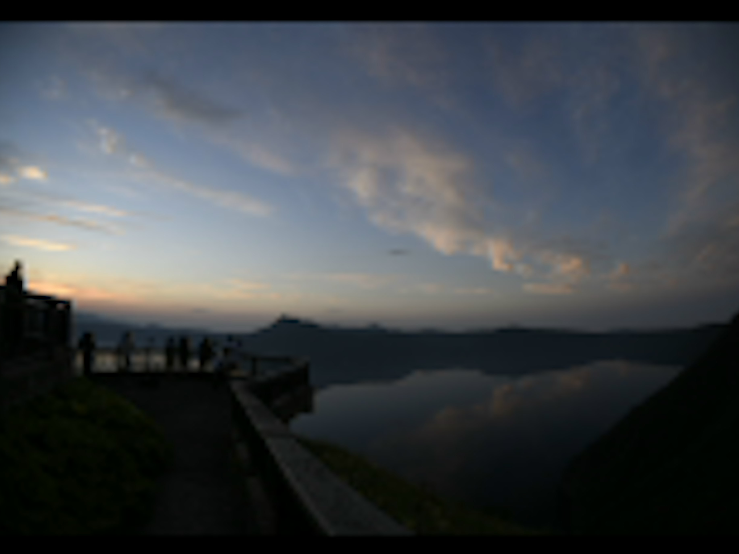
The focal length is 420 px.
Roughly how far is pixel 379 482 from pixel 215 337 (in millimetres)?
9263

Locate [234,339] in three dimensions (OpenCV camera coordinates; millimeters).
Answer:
(-5284, 2447, 16575)

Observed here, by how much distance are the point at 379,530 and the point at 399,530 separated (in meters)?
0.16

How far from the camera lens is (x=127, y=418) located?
23.4 feet

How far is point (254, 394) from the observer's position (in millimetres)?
10194

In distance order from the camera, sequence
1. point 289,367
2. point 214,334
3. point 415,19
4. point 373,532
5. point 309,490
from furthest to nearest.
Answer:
point 214,334 > point 289,367 > point 415,19 > point 309,490 > point 373,532

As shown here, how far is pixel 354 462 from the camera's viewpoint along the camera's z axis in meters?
15.2

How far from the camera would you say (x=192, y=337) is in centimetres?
1845

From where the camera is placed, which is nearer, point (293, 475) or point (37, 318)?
point (293, 475)

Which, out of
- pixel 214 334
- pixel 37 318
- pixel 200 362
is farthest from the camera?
pixel 214 334

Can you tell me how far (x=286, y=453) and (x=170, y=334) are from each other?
15.7 metres

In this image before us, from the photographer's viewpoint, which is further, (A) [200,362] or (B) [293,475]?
(A) [200,362]

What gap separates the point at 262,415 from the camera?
272 inches

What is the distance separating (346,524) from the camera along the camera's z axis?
2.97 metres

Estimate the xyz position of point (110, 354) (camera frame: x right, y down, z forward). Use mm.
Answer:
(-10951, 3292, 17828)

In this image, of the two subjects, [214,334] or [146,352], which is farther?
[214,334]

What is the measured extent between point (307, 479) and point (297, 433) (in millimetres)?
4047

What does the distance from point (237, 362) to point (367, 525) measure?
16.4 metres

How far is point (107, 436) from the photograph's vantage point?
6179 millimetres

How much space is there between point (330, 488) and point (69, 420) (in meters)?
4.53

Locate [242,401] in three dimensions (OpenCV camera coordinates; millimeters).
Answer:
(-2417, 2372, 8033)

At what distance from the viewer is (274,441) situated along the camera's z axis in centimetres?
508

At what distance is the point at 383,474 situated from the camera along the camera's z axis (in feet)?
54.5
